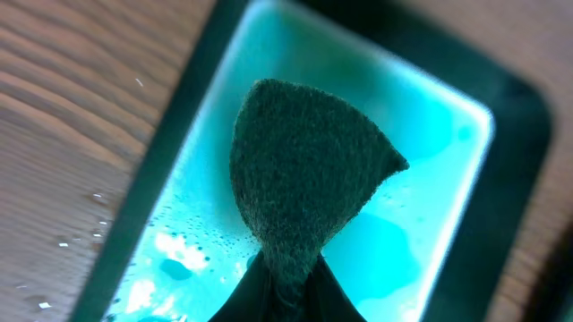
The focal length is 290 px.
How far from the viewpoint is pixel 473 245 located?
0.190m

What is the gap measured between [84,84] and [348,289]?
0.186 m

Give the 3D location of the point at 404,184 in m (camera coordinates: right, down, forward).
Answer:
(0.072, 0.014, 0.180)

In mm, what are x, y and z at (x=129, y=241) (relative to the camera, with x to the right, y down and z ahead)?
(-83, 42, 151)

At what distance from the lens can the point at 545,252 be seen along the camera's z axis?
8.24 inches

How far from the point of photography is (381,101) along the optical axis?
176mm

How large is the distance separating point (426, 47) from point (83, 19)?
0.642 feet

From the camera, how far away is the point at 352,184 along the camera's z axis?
0.082 meters

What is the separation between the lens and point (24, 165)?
0.144m

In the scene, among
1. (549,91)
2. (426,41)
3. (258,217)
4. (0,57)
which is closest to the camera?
(258,217)

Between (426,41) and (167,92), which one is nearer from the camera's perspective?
(167,92)

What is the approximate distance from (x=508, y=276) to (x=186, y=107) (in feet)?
0.794

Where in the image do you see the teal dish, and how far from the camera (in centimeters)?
(430, 241), 18.4 centimeters

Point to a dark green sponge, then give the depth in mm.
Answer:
[304,179], 78 mm

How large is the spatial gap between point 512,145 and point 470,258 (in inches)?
3.23

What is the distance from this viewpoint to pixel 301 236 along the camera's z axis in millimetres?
74

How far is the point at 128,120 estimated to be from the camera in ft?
0.502

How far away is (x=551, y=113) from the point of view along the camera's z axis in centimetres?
20.7

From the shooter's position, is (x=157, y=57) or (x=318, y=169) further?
(x=157, y=57)
